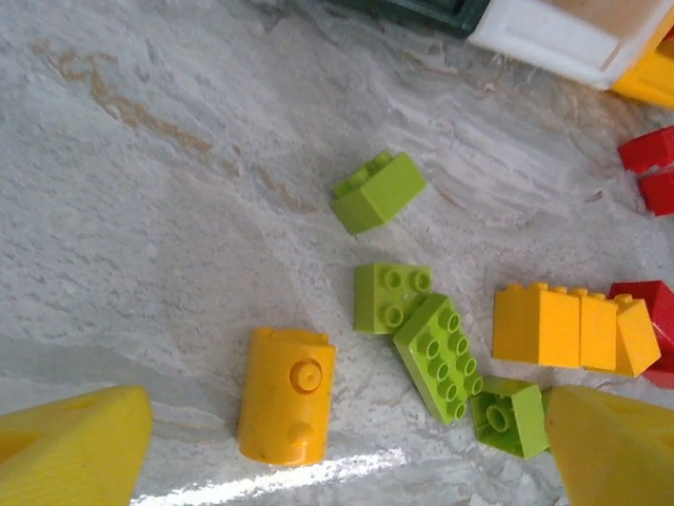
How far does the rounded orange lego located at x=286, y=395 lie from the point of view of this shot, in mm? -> Around 152 millimetres.
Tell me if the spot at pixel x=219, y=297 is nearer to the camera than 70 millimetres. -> No
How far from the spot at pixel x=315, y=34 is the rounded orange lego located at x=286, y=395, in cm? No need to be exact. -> About 17 centimetres apart.
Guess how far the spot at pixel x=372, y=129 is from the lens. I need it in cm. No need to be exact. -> The depth is 22 centimetres.
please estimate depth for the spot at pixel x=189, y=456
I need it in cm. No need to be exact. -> Around 16 centimetres.
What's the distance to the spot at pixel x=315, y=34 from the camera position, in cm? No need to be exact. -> Close to 21 centimetres.
